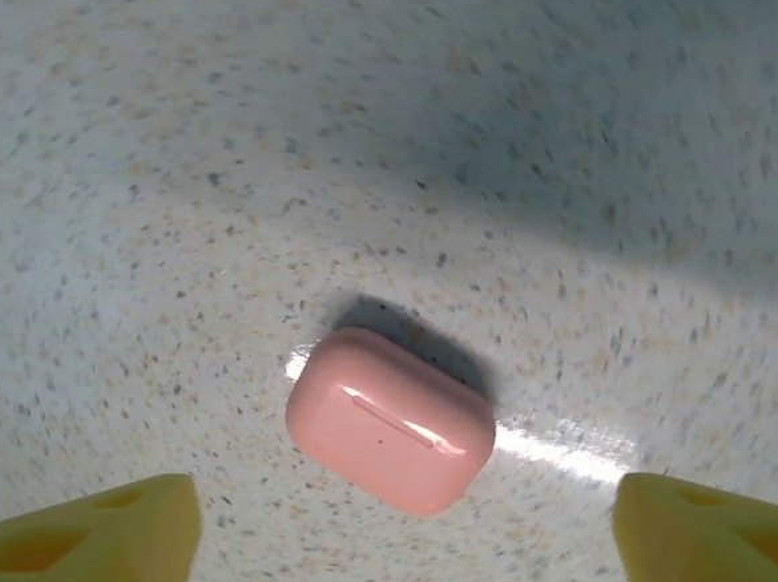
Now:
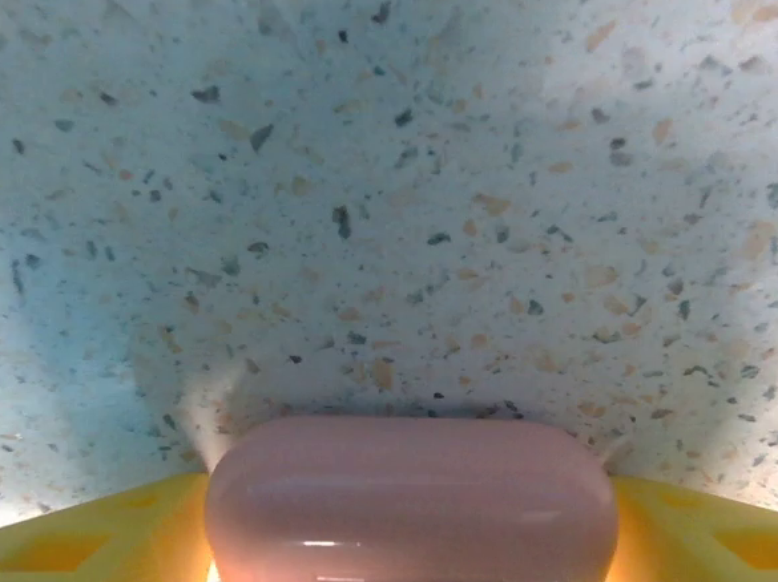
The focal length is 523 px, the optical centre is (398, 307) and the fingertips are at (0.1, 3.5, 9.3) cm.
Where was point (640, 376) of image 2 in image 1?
[527, 398]
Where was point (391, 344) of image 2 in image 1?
[428, 323]
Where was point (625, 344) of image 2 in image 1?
[527, 378]
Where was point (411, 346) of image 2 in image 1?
[437, 328]
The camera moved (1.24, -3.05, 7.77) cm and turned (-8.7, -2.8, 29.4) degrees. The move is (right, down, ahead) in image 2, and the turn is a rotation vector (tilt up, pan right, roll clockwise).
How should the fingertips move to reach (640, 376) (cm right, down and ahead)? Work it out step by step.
In image 1: (527, 398)
Lens distortion: small
With the camera's turn undone = (527, 398) rotated by (8.7, 2.8, -29.4) degrees = (561, 240)
Shift in y = 240 − 376 = -136 px
Pixels from centre = 240 − 307 = -67 px
Depth = (focal length × move down − pixels from centre × move ahead) / shift = (523 × (-3.05) − (-67) × 7.77) / (-136) = (-1595.15 − (-520.59)) / (-136) = -1074.56 / (-136) = 7.9 cm
Right of the camera = (x − centre x) × depth / focal length = (640 − 398) × 7.9 / 523 = 3.7 cm
Down from the camera = (y − centre y) × depth / focal length = (376 − 307) × 7.9 / 523 = 1.0 cm
From the fingertips = (right, down, depth) − fingertips = (3.7, 1.0, 7.9) − (0.1, 3.5, 9.3) = (3.6, -2.5, -1.4) cm
Between the fingers? no
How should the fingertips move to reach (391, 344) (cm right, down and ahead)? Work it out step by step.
In image 1: (428, 323)
Lens distortion: small
With the camera's turn undone = (428, 323) rotated by (8.7, 2.8, -29.4) degrees = (437, 223)
Shift in y = 223 − 344 = -121 px
Pixels from centre = 223 − 307 = -84 px
Depth = (focal length × move down − pixels from centre × move ahead) / shift = (523 × (-3.05) − (-84) × 7.77) / (-121) = (-1595.15 − (-652.68)) / (-121) = -942.47 / (-121) = 7.8 cm
Right of the camera = (x − centre x) × depth / focal length = (391 − 398) × 7.8 / 523 = -0.1 cm
Down from the camera = (y − centre y) × depth / focal length = (344 − 307) × 7.8 / 523 = 0.6 cm
From the fingertips = (right, down, depth) − fingertips = (-0.1, 0.6, 7.8) − (0.1, 3.5, 9.3) = (-0.2, -2.9, -1.5) cm
Between the fingers? no
